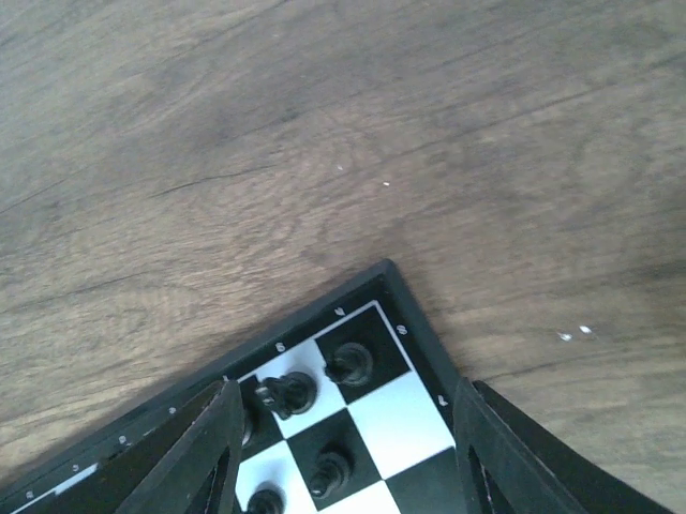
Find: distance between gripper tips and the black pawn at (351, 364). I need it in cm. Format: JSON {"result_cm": 6.5}
